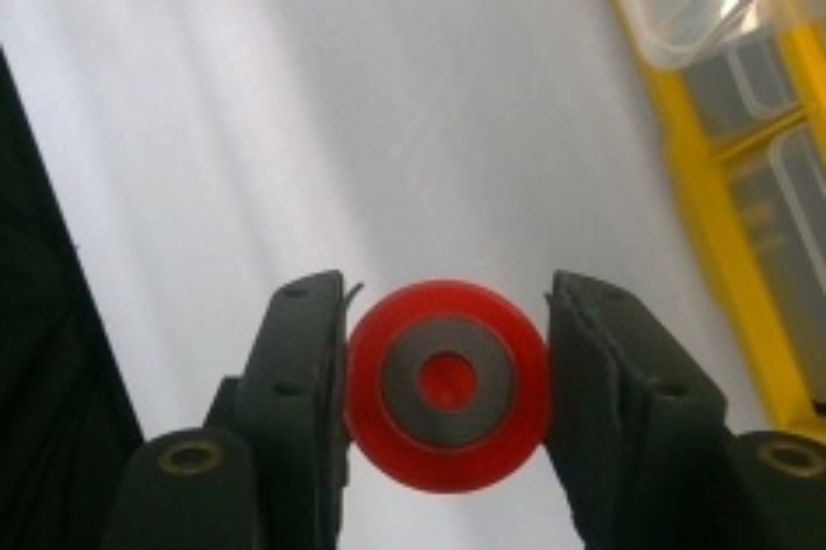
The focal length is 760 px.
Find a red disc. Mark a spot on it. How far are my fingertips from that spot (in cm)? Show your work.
Where the fingertips would meet: pixel (447, 362), depth ≈ 11.2 cm
Red disc: pixel (446, 359), depth ≈ 8.6 cm
Forward = object depth - fingertip depth = 8.6 - 11.2 = -2.6 cm
Right of the fingertips ≈ -0.2 cm
Down from the fingertips ≈ -0.2 cm
Distance = √(forward² + right² + down²) = √((-2.6)² + (-0.2)² + (-0.2)²) = 2.6 cm
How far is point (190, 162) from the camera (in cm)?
36.3
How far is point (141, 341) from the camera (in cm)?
36.0
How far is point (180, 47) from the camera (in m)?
0.365
